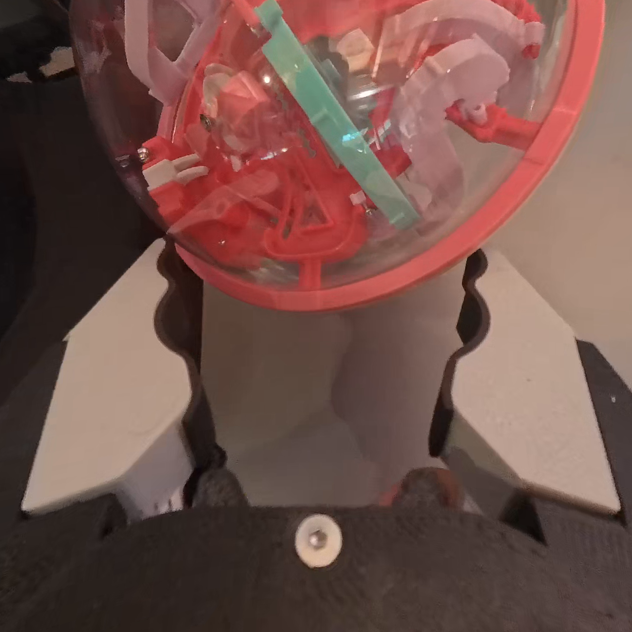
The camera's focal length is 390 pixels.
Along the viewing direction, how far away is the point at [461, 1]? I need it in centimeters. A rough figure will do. 7 cm
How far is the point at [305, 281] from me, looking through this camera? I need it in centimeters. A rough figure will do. 10 cm
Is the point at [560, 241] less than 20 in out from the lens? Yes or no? Yes
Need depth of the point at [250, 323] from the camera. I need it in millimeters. 226 mm
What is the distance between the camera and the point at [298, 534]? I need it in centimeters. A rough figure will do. 5 cm
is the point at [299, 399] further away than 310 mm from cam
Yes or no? No
